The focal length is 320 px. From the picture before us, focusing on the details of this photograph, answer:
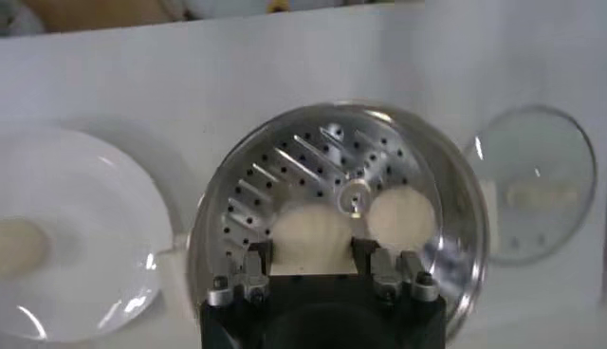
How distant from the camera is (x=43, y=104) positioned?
1.386 feet

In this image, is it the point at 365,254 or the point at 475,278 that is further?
the point at 475,278

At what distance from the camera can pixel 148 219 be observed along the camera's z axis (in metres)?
0.456

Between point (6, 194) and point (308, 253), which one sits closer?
point (308, 253)

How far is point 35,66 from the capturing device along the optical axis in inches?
16.32

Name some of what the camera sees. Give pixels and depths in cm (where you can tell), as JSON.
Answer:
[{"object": "steamer", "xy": [285, 161]}, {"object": "held baozi", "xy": [312, 232], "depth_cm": 22.4}]

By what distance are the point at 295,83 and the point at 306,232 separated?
0.294m

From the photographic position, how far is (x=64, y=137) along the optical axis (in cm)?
42.3

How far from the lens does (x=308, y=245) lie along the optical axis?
22.0 cm

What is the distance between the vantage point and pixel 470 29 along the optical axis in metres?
0.476

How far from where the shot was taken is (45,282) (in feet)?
1.503

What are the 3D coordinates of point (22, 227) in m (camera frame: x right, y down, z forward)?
(-0.402, 0.069, 0.440)

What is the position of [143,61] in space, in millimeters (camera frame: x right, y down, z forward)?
(-225, -161, 430)

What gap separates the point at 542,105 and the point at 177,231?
61.8 cm

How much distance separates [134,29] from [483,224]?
492 millimetres

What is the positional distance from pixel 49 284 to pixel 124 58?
0.348 metres

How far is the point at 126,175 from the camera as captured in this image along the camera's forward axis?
0.441 meters

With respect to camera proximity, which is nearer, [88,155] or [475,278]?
[475,278]
